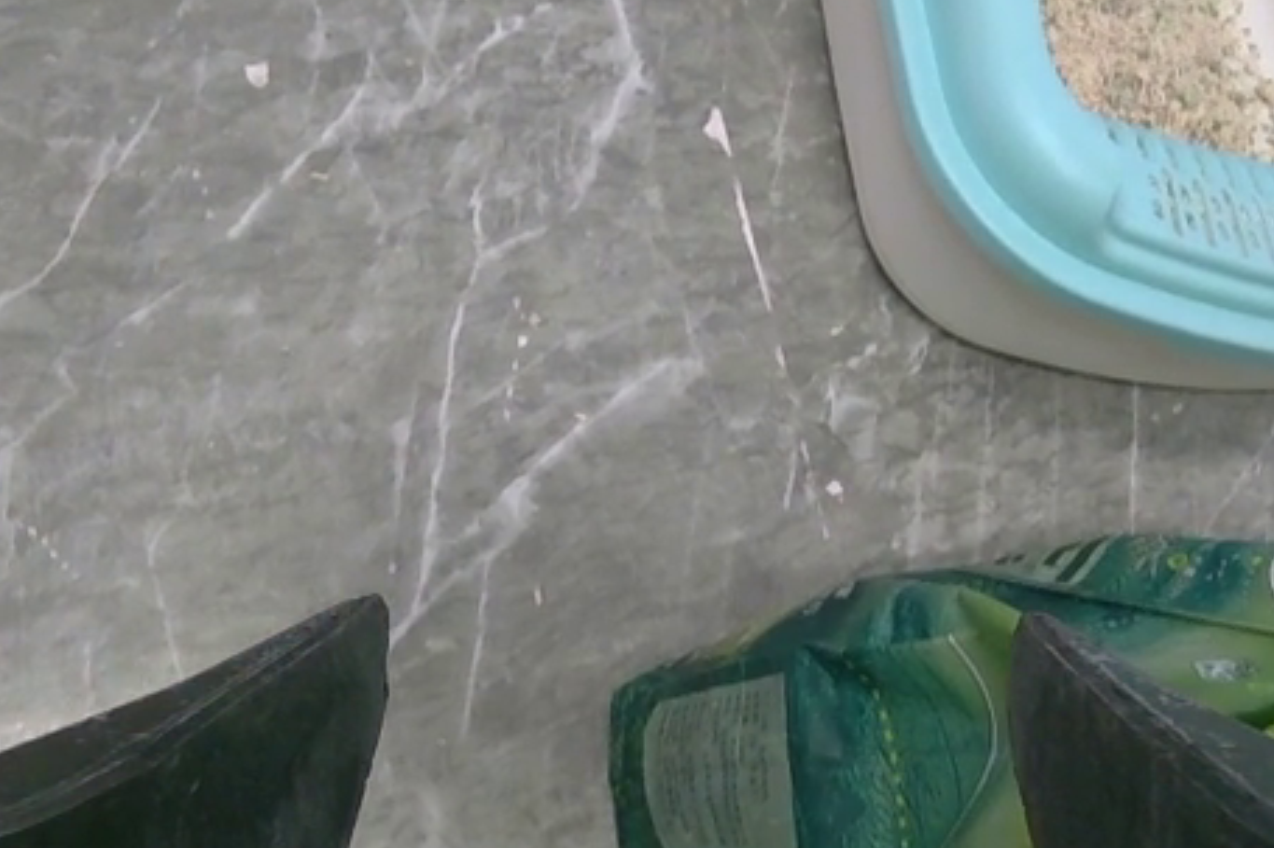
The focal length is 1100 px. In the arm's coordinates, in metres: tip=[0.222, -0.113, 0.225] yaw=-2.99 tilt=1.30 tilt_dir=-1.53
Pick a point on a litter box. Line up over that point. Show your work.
Litter box: pixel (1068, 239)
Where the gripper would land: (459, 809)
Gap right in the picture ≈ 0.168 m
Gap up in the picture ≈ 0.184 m
Picture right, in the arm's axes = (cos(yaw), sin(yaw)) = (cos(-2.99), sin(-2.99)) = (-0.989, -0.151)
Picture up, in the arm's axes = (-sin(yaw), cos(yaw)) = (0.151, -0.989)
Move = gap right × picture right + gap up × picture up = 0.168 × (-0.989, -0.151) + 0.184 × (0.151, -0.989) = (-0.138, -0.207) m
Target = tip + move = (0.222, -0.113) + (-0.138, -0.207) = (0.084, -0.320) m
Length of the move = √((-0.138)² + (-0.207)²) = 0.249 m
Lined up to begin with (within 0.02 m)? 0.249 ≥ 0.02, so no
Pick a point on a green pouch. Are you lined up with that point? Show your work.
Green pouch: pixel (813, 779)
Where the gripper would land: (459, 809)
Gap right in the picture ≈ 0.065 m
Gap up in the picture ≈ -0.002 m
Picture right, in the arm's axes = (cos(yaw), sin(yaw)) = (cos(-2.99), sin(-2.99)) = (-0.989, -0.151)
Picture up, in the arm's axes = (-sin(yaw), cos(yaw)) = (0.151, -0.989)
Move = gap right × picture right + gap up × picture up = 0.065 × (-0.989, -0.151) + (-0.002) × (0.151, -0.989) = (-0.065, -0.008) m
Target = tip + move = (0.222, -0.113) + (-0.065, -0.008) = (0.157, -0.121) m
Length of the move = √((-0.065)² + (-0.008)²) = 0.065 m
Lined up (within 0.02 m)? 0.065 ≥ 0.02, so no
